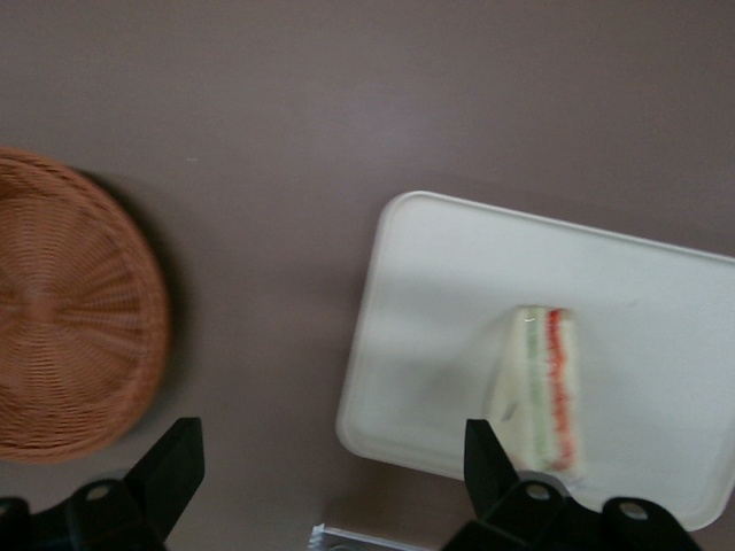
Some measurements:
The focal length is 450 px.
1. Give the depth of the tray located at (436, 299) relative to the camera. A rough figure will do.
17 inches
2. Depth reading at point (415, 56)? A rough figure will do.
15 inches
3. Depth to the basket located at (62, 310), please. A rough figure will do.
17 inches
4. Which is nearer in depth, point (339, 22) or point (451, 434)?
Point (339, 22)
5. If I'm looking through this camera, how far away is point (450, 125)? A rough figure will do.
15 inches
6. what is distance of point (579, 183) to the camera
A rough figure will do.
15 inches
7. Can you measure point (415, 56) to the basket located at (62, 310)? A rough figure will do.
16 inches
